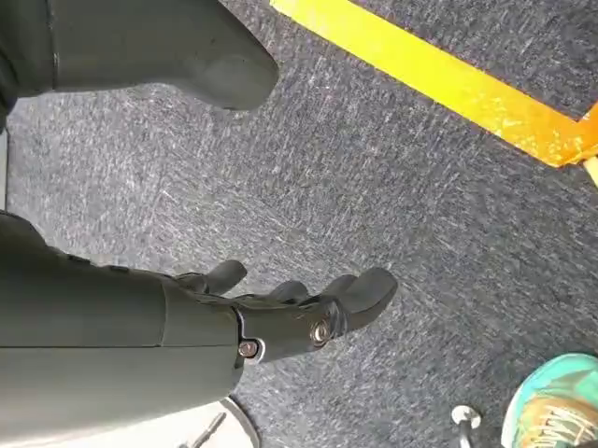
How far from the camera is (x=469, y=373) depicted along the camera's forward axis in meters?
0.800

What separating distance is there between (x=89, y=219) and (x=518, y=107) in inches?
44.03

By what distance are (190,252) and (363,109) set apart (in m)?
0.576

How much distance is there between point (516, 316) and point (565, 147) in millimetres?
301

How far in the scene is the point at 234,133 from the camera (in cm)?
84.3

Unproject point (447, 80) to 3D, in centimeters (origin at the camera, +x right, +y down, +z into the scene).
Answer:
(22.9, -22.3, 63.5)

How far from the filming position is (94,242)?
1.203 m

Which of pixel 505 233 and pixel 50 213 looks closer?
pixel 505 233

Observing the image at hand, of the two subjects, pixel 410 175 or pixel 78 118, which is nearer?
pixel 410 175

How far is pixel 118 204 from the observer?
1.091 m

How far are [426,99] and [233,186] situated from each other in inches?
17.23

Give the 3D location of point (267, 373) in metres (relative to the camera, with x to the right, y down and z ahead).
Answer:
(-0.084, 0.399, 1.067)

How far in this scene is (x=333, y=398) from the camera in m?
0.991

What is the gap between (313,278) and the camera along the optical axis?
0.886 meters

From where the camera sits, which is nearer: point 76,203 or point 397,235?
point 397,235

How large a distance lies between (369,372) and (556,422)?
1.191ft

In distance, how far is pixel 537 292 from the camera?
0.688 m

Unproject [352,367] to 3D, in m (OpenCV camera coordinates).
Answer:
(0.123, 0.329, 0.929)

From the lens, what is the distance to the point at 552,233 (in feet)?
2.115

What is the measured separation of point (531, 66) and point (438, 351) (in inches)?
21.01

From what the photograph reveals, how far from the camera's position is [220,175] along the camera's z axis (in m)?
0.898
